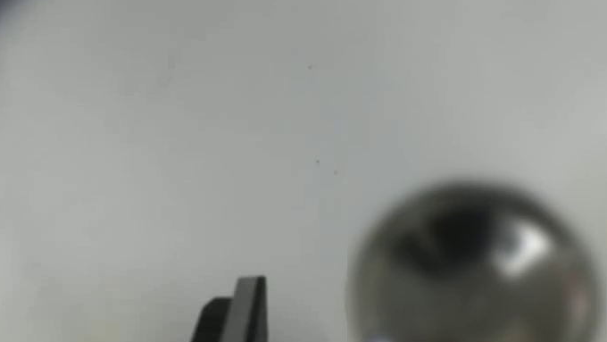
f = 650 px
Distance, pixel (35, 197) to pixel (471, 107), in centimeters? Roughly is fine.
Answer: 20 centimeters.
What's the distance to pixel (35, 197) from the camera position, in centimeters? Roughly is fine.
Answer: 30 centimeters.
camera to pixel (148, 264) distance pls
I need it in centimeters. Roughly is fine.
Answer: 29 centimeters.
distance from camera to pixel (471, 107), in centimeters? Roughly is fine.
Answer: 27 centimeters.
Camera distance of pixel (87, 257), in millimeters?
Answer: 299 millimeters.
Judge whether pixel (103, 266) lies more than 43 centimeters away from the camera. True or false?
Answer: False.
